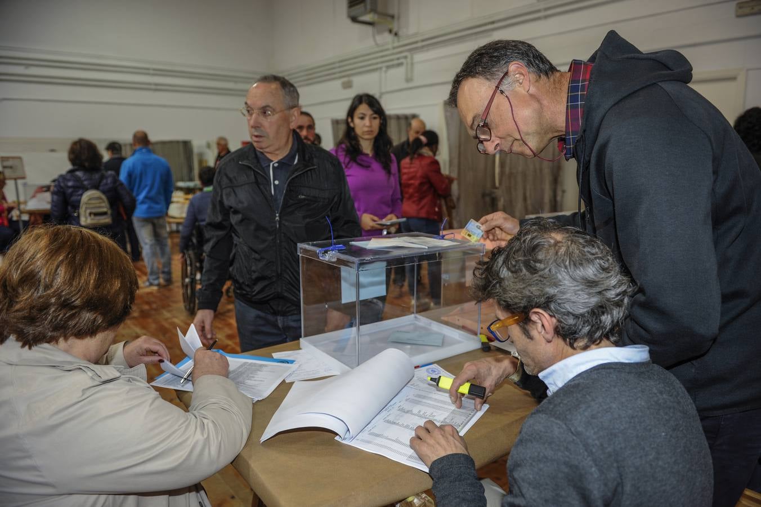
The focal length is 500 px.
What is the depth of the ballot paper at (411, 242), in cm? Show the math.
Endpoints: (352, 243), (456, 242)
Real size ≈ 37.3 cm
Apparent size = sqrt((456 - 352)^2 + (243 - 242)^2) = 104 px
Distance = focal length * real size / apparent size = 500 * 37.3 / 104 = 179.3 cm
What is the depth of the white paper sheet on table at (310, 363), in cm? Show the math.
Endpoints: (284, 378), (340, 371)
Real size ≈ 17.9 cm
Apparent size = sqrt((340 - 284)^2 + (378 - 371)^2) = 56 px
Distance = focal length * real size / apparent size = 500 * 17.9 / 56 = 159.8 cm
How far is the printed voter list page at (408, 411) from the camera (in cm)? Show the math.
Endpoints: (448, 372), (370, 453)
Real size ≈ 28.0 cm
Apparent size = sqrt((448 - 370)^2 + (453 - 372)^2) = 112 px
Distance = focal length * real size / apparent size = 500 * 28.0 / 112 = 125.0 cm
